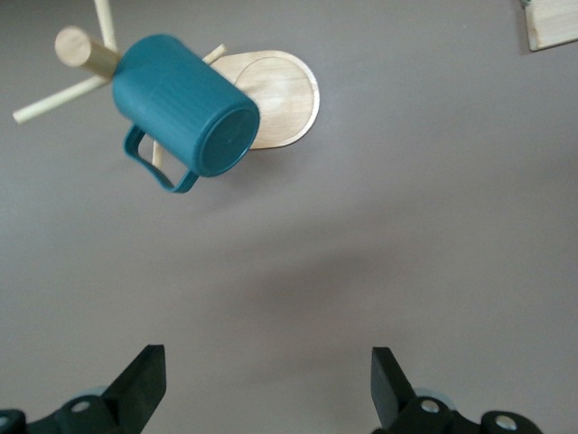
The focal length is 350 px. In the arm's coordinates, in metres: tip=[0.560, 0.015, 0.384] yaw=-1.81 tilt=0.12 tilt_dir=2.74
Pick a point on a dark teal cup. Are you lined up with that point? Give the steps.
Dark teal cup: pixel (177, 101)
Spot straight below the gripper: (289, 210)
Error right in the picture ≈ -0.074 m
Error up in the picture ≈ 0.131 m
Picture right, in the arm's axes = (cos(yaw), sin(yaw)) = (cos(-1.81), sin(-1.81)) = (-0.237, -0.972)
Picture up, in the arm's axes = (-sin(yaw), cos(yaw)) = (0.972, -0.237)
Move = error right * picture right + error up * picture up = -0.074 * (-0.237, -0.972) + 0.131 * (0.972, -0.237) = (0.145, 0.041) m
New position = tip + move = (0.560, 0.015) + (0.145, 0.041) = (0.705, 0.056) m
Length of the move = sqrt(0.145^2 + 0.041^2) = 0.151 m
Lined up (within 0.02 m)? 0.151 >= 0.02, so no
